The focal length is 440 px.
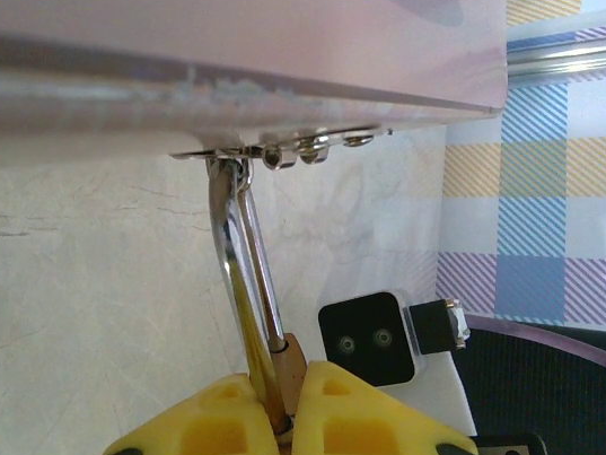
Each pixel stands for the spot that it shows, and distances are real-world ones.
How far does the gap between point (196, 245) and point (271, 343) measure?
0.09m

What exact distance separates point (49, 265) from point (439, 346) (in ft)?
0.51

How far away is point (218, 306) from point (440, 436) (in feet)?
0.41

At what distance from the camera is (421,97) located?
100mm

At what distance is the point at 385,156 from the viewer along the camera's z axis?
385 millimetres

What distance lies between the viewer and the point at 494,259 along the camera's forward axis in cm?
67.0

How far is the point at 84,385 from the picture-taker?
0.12 metres

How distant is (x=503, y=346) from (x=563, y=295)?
9.01 inches

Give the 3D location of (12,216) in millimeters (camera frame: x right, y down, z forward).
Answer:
(-70, -3, 103)

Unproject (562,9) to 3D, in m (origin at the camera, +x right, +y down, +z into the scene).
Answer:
(0.344, -0.289, 0.597)

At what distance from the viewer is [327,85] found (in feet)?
0.22

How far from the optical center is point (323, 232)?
0.886 ft

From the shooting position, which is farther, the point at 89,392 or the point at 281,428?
the point at 89,392

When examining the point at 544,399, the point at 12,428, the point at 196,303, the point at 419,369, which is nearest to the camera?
the point at 12,428

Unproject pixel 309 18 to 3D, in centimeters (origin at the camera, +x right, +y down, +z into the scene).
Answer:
(0.1, -2.9, 6.0)

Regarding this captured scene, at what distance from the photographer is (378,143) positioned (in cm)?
36.7

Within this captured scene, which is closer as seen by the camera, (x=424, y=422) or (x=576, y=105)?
(x=424, y=422)

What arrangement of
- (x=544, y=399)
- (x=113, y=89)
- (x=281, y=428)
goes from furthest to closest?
(x=544, y=399)
(x=281, y=428)
(x=113, y=89)

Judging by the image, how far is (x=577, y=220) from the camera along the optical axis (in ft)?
2.09

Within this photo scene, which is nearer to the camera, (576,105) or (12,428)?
(12,428)

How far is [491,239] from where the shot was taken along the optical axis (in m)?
0.68

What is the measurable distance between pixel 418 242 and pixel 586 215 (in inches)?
11.49
